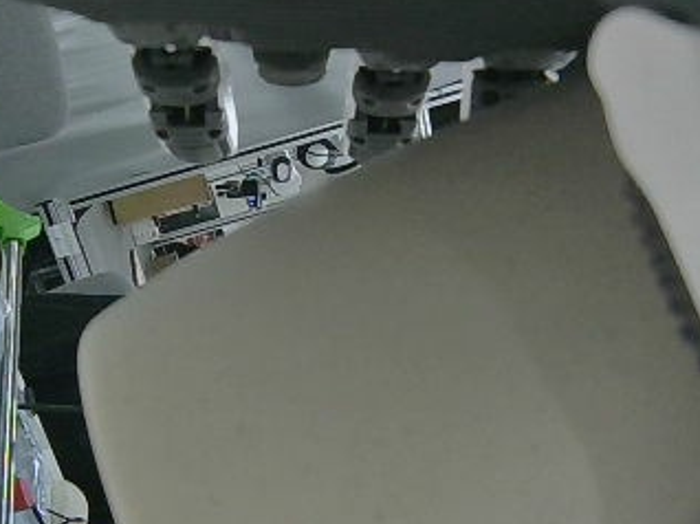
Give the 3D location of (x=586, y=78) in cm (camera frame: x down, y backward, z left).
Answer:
(-2.2, -12.3, -2.8)

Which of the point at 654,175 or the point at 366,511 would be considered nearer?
the point at 654,175

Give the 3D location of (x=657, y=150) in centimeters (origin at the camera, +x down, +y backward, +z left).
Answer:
(-0.8, -8.0, -2.3)

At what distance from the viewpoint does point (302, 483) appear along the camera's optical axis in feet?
0.371

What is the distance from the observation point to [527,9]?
92mm

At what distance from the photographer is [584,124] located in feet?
0.385

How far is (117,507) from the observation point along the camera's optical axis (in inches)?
4.71

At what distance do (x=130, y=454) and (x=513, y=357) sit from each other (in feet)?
0.151

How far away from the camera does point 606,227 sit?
0.110 m

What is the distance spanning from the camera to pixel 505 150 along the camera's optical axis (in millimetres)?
119

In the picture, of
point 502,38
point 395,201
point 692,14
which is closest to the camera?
point 692,14

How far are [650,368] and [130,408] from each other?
5.9cm

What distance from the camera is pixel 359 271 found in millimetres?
115

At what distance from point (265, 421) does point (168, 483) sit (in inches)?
0.57

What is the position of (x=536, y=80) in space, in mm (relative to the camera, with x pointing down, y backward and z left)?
(-23, -131, -23)

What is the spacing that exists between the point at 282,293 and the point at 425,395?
0.80 inches

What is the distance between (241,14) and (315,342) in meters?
0.039

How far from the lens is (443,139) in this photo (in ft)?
0.411

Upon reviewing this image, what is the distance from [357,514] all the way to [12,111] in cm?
175.1

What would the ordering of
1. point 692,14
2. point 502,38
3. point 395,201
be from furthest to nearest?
1. point 395,201
2. point 502,38
3. point 692,14

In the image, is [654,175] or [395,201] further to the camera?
[395,201]

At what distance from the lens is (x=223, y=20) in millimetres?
93
